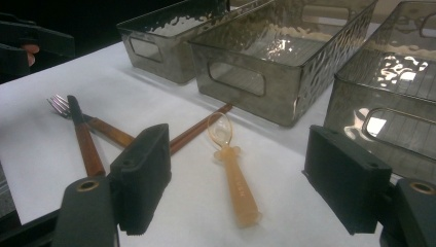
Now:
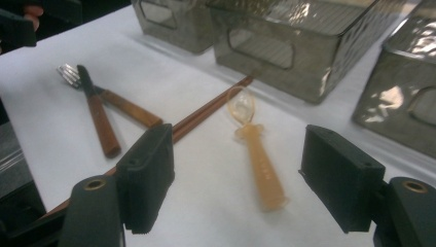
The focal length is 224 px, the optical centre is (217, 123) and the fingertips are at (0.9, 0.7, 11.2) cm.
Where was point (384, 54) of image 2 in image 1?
[337, 81]
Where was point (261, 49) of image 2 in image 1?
[238, 80]
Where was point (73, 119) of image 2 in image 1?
[60, 147]
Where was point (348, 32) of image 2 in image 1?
[309, 63]
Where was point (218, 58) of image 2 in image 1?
[200, 87]
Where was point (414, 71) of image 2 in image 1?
[363, 95]
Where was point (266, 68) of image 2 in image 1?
[244, 96]
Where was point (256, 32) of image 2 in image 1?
[233, 64]
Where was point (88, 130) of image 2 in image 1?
[74, 156]
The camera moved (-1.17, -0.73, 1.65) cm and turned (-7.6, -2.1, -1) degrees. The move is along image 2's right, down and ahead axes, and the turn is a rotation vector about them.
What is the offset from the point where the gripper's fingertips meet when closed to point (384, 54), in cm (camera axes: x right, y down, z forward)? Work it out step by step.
In image 1: (337, 81)
Lens distortion: small
Corrected for the turn = (337, 81) rotated by (7.6, 2.1, 1) degrees = (353, 50)
Disparity in x = 353 − 384 = -31 px
Pixels from centre = 353 − 217 = 136 px
Depth = (focal length × move right − pixels from centre × move ahead) ÷ disparity = (224 × (-1.17) − 136 × 1.65) ÷ (-31) = (-262.08 − 224.4) ÷ (-31) = -486.48 ÷ (-31) = 15.7 cm
Right of the camera = (x − centre x) × depth ÷ focal length = (384 − 217) × 15.7 ÷ 224 = 11.7 cm
Down from the camera = (y − centre y) × depth ÷ focal length = (54 − 123) × 15.7 ÷ 224 = -4.8 cm
Offset = (right, down, depth) − fingertips = (11.7, -4.8, 15.7) − (0.9, 0.7, 11.2) = (10.8, -5.5, 4.5) cm
If I closed now, would that point be between the fingertips? no
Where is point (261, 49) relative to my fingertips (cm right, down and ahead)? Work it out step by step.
In image 1: (238, 80)
Lens distortion: small
Corrected for the turn = (238, 80) rotated by (7.6, 2.1, 1) degrees = (248, 48)
Disparity in x = 248 − 261 = -13 px
Pixels from centre = 248 − 217 = 31 px
Depth = (focal length × move right − pixels from centre × move ahead) ÷ disparity = (224 × (-1.17) − 31 × 1.65) ÷ (-13) = (-262.08 − 51.15) ÷ (-13) = -313.23 ÷ (-13) = 24.1 cm
Right of the camera = (x − centre x) × depth ÷ focal length = (261 − 217) × 24.1 ÷ 224 = 4.7 cm
Down from the camera = (y − centre y) × depth ÷ focal length = (49 − 123) × 24.1 ÷ 224 = -8.0 cm
Offset = (right, down, depth) − fingertips = (4.7, -8.0, 24.1) − (0.9, 0.7, 11.2) = (3.8, -8.7, 12.9) cm
If I closed now, would that point be between the fingertips? no
